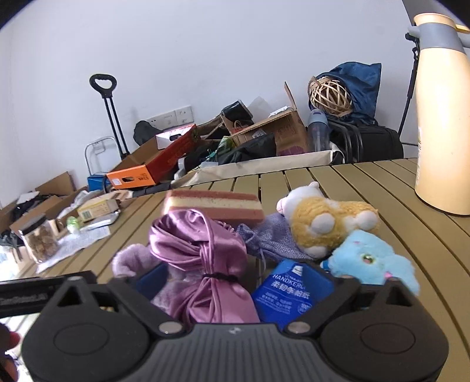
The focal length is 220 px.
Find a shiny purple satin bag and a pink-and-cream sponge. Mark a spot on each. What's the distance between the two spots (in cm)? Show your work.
Shiny purple satin bag: pixel (202, 264), depth: about 13.4 cm
Pink-and-cream sponge: pixel (214, 204), depth: about 20.7 cm
Difference in the image plane: about 4.0 cm
Depth difference = 20.7 - 13.4 = 7.3 cm
Distance = sqrt(difference in the image plane^2 + depth difference^2) = sqrt(4.0^2 + 7.3^2) = 8.3 cm
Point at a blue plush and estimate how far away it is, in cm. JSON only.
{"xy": [369, 261], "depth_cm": 14.6}
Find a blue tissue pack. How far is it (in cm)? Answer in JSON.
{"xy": [289, 293], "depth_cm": 16.3}
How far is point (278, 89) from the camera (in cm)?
92.1
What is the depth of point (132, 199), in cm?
60.7
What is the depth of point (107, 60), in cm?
88.0
